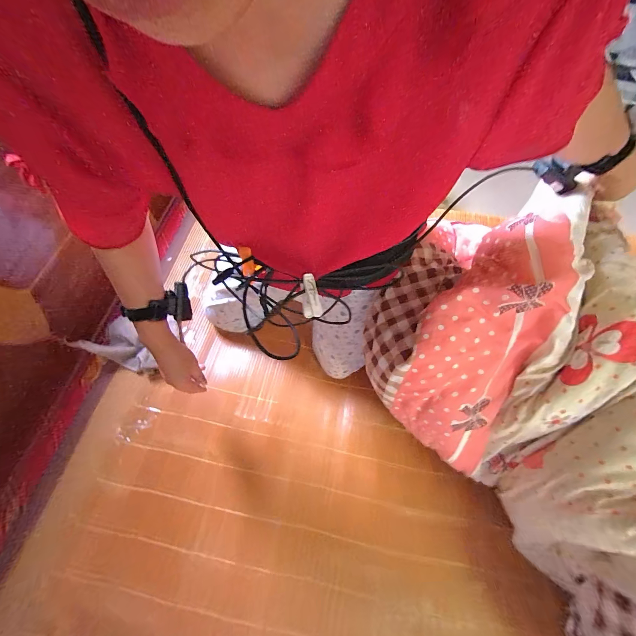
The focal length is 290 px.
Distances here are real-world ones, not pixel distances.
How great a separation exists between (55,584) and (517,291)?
941mm

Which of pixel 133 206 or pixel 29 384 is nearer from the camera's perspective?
pixel 133 206

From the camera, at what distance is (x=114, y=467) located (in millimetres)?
639

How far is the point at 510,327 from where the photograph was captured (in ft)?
1.34

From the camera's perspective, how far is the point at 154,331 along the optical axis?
48.7 cm

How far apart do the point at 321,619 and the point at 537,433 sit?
526mm

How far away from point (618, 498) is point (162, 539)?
2.484 ft

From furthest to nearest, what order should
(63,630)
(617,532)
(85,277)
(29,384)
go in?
(85,277)
(29,384)
(63,630)
(617,532)

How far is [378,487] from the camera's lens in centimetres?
65.6

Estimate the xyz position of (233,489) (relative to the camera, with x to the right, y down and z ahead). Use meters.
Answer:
(-0.185, 0.376, 0.639)

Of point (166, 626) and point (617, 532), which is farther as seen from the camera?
point (166, 626)

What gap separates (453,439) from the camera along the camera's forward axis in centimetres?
47.0

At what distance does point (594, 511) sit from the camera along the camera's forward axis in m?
0.37

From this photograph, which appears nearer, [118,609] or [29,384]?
[118,609]

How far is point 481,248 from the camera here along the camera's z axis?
19.52 inches

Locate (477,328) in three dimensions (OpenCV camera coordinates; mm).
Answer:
(231, 15, 419)

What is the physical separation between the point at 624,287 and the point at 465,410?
26.9cm

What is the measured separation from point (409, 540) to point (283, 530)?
26.6cm

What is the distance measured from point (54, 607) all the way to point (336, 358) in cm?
69.5

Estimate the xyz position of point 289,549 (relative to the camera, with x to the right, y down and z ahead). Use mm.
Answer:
(-60, 487, 612)

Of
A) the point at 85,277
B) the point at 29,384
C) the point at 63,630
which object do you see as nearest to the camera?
the point at 63,630

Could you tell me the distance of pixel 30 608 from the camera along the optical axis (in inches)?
20.69

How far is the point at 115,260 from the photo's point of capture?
403 millimetres
